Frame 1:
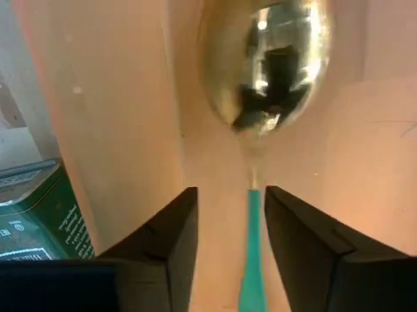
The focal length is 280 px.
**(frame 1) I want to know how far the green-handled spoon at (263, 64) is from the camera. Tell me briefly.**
88 mm, roughly.

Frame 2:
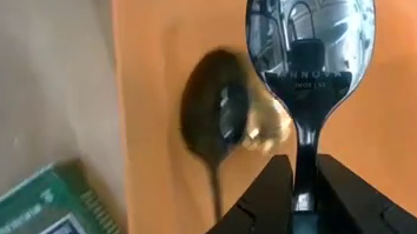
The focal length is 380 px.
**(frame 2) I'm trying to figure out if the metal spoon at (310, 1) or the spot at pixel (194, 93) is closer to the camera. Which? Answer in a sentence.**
The nearer one is the metal spoon at (310, 1).

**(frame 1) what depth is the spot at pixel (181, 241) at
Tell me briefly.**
Around 69 mm.

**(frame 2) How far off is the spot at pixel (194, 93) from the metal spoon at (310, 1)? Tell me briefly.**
About 146 mm, straight-line.

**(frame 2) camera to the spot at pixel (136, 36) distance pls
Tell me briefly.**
248 mm from the camera.

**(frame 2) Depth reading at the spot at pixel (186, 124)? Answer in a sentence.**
That's 230 mm.

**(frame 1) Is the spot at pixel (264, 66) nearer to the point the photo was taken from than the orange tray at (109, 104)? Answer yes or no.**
yes

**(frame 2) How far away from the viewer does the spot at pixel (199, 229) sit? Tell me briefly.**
Around 242 mm.

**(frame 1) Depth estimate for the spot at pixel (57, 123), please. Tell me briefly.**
Roughly 130 mm.

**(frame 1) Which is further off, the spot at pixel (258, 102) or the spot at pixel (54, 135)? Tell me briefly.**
Looks like the spot at pixel (54, 135).

